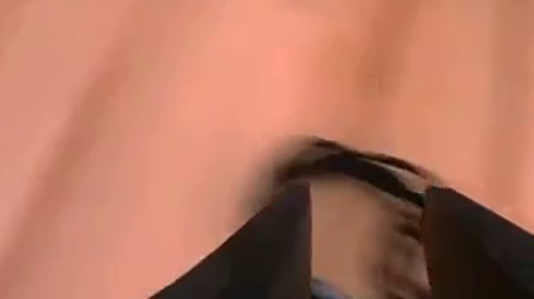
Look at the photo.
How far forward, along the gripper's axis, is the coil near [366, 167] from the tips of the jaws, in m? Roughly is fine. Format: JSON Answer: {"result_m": 0.14}
